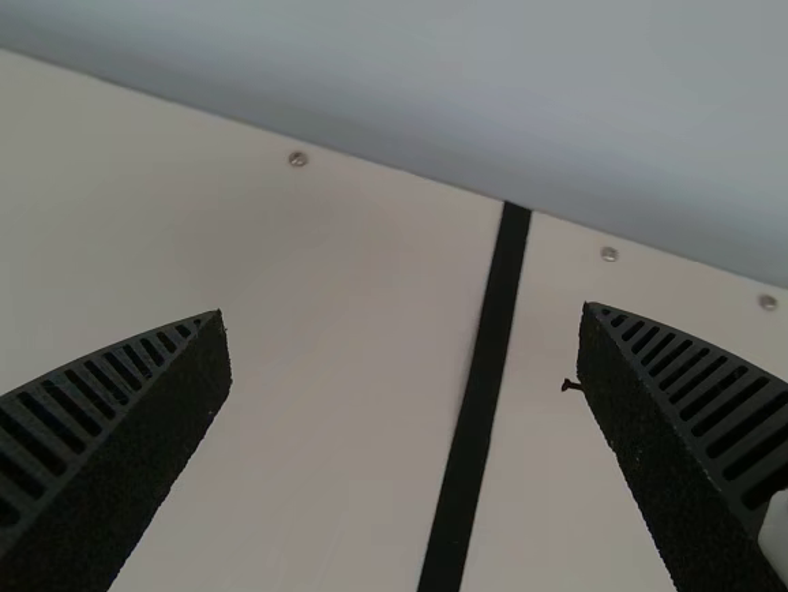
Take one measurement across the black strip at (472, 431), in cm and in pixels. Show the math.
Physical size ≈ 2.2 cm
Edge pixels: (456, 428), (489, 436)
Size in the image = sqrt((489 - 456)^2 + (436 - 428)^2) = 34 px
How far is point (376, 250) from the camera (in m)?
0.379
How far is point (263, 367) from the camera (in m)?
0.332
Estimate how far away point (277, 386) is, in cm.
32.9
